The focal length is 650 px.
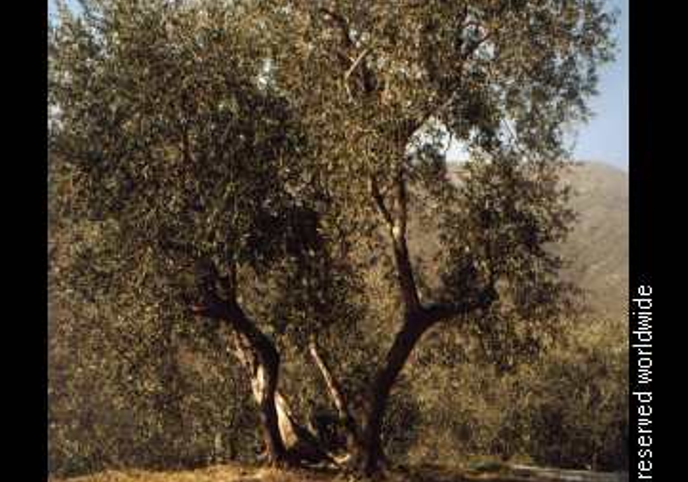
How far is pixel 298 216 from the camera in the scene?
13.1 m

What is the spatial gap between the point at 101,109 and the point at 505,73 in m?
7.72

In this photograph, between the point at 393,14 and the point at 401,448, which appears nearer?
the point at 393,14

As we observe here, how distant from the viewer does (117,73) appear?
12.1 metres

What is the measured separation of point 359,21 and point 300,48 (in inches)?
49.0

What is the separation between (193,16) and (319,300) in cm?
629

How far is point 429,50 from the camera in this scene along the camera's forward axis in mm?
11548

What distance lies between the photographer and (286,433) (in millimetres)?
15516

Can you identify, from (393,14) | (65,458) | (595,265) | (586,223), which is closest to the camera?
(393,14)

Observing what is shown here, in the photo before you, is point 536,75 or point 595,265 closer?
point 536,75

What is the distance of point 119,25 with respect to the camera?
39.7 ft

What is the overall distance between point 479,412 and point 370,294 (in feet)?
31.3

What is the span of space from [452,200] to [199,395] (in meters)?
10.3

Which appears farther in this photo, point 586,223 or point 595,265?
point 586,223

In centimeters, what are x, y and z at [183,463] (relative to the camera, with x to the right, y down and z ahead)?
(-471, 653, 1982)

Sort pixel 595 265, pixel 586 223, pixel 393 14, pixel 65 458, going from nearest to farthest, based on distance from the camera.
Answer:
pixel 393 14 → pixel 65 458 → pixel 595 265 → pixel 586 223

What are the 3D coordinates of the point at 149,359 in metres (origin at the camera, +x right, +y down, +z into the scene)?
(-4.07, 2.46, 13.90)

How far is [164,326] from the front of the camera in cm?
1299

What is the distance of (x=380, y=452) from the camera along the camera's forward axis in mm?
14287

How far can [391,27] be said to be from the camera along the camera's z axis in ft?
38.8

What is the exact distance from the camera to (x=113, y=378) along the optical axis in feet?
49.2

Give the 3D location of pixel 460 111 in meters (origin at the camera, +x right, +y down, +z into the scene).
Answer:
(2.14, -2.38, 11.86)

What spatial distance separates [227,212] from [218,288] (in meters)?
2.59
